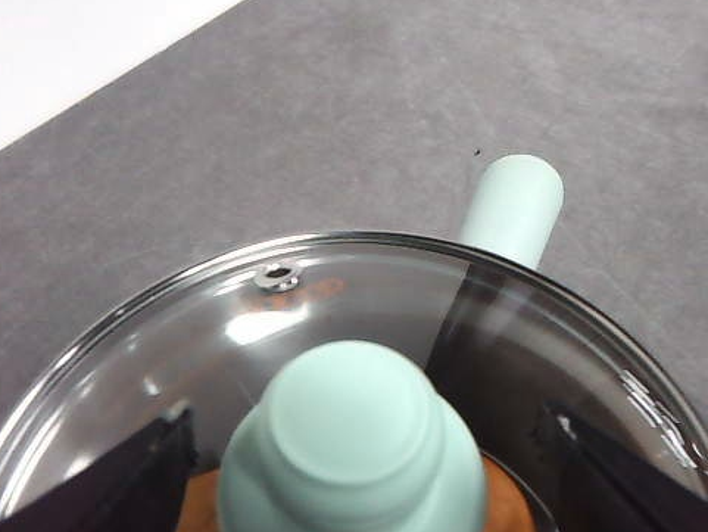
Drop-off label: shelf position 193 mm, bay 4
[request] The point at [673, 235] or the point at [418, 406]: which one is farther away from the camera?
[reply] The point at [673, 235]
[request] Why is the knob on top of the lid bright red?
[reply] The knob isn't red; it's a pale mint green.
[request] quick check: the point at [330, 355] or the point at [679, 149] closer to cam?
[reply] The point at [330, 355]
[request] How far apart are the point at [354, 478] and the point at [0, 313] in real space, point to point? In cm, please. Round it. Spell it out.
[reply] Thirty-three centimetres
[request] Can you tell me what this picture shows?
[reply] A close view from above of a clear glass lid with a metal rim and a pale mint-green knob, with a mint handle sticking out beyond it on a grey surface and dark gripper fingers at the lower edges.
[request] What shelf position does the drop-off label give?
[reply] The label gives a shelf position of 193 mm.
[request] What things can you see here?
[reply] A glass lid with a metal rim and a small vent, a mint knob, a mint handle, a grey surface and dark gripper fingers.
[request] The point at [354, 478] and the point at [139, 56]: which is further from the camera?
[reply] The point at [139, 56]
